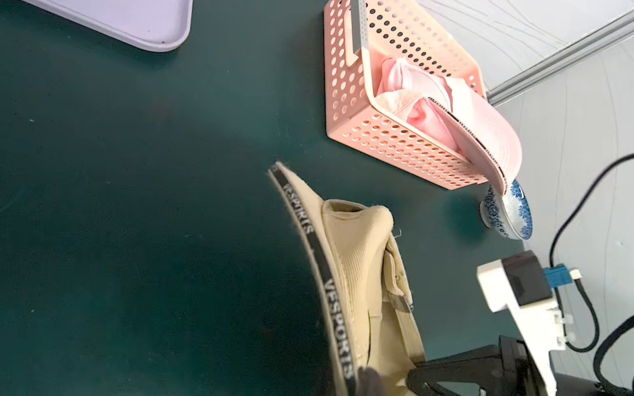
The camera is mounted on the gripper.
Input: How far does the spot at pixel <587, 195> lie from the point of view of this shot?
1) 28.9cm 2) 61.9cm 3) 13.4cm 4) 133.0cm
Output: 2)
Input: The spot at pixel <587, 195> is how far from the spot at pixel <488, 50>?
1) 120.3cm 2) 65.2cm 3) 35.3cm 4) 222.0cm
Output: 3)
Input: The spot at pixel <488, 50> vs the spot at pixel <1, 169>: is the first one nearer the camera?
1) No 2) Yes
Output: 1)
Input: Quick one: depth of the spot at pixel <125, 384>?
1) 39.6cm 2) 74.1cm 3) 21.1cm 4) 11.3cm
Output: 3)
